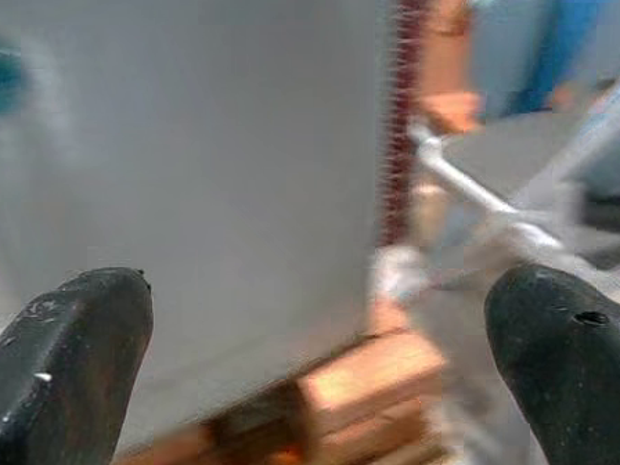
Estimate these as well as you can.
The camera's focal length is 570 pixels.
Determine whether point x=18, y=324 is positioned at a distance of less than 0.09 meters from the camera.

yes

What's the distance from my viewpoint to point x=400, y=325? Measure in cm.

91.6 centimeters

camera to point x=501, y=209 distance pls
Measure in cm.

76.1 centimeters

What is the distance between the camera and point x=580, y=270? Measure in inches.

27.7 inches

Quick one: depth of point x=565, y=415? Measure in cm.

8.0 centimeters

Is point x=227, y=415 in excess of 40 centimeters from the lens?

yes

